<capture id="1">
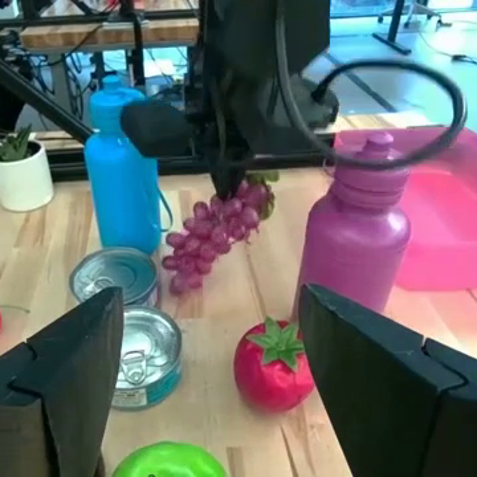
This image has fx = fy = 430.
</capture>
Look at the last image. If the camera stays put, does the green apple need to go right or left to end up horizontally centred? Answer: Right
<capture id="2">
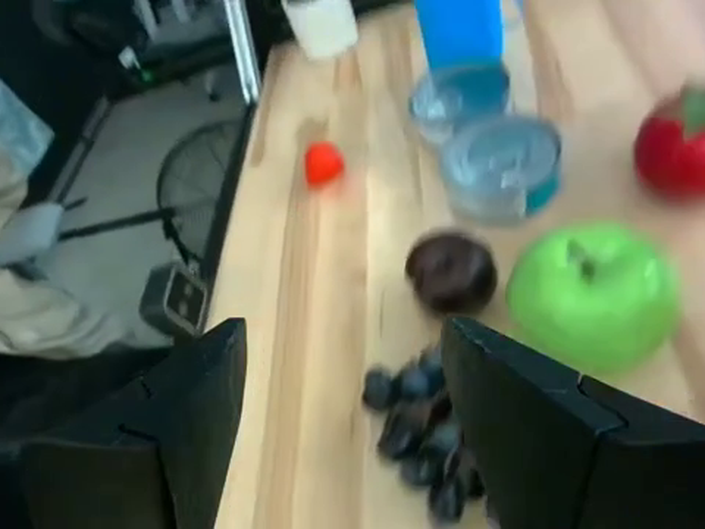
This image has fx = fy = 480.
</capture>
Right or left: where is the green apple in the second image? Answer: Right
